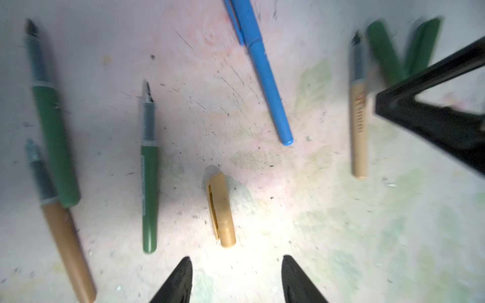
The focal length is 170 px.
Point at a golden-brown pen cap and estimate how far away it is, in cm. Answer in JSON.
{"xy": [216, 186], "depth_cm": 13.3}
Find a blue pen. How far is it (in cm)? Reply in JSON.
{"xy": [243, 19], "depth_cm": 12.3}
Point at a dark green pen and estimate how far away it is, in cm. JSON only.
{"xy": [149, 143], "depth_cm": 12.4}
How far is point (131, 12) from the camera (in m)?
0.120
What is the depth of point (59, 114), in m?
0.117
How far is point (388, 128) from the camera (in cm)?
15.8
